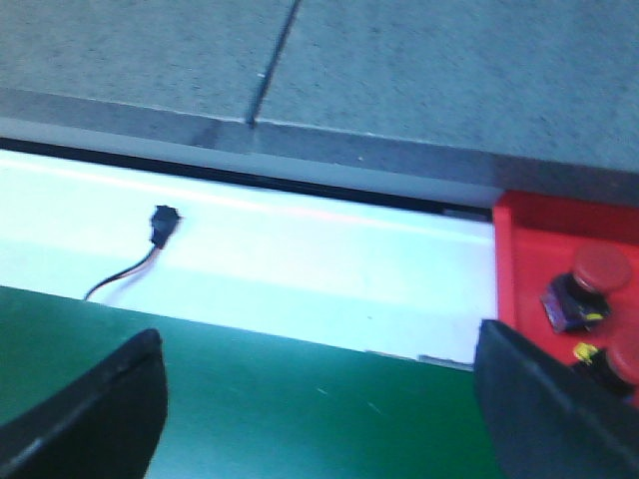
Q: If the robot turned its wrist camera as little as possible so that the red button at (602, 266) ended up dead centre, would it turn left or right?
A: right
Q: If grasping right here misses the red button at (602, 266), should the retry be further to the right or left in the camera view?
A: right
